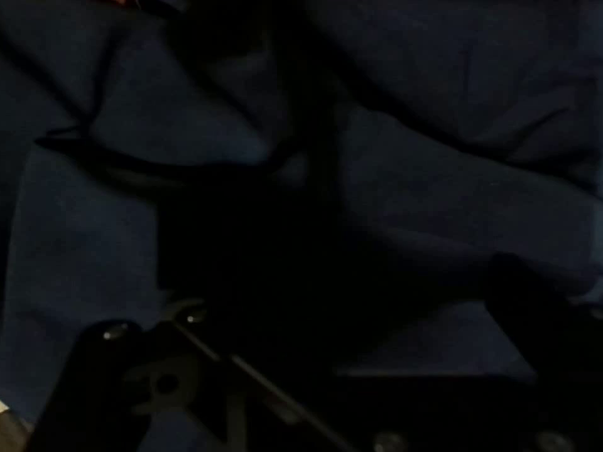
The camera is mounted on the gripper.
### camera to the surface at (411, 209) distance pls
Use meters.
~0.15 m.

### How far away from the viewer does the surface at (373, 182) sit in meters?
~0.15 m.

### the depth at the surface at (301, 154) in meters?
~0.15 m.

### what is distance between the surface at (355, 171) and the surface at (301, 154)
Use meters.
~0.02 m.

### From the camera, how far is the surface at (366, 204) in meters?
~0.15 m.

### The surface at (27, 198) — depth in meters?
~0.15 m.

